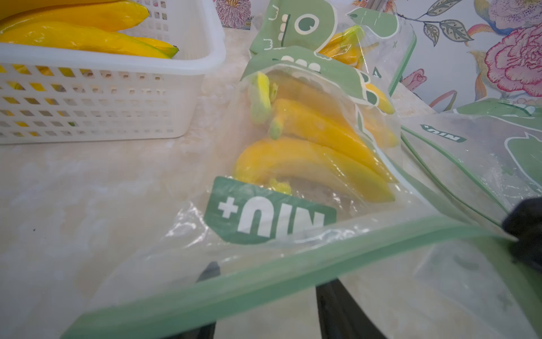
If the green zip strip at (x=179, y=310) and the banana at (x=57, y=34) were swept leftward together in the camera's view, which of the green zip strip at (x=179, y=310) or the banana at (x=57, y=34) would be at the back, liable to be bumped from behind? The green zip strip
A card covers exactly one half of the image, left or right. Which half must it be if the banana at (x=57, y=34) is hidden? Left
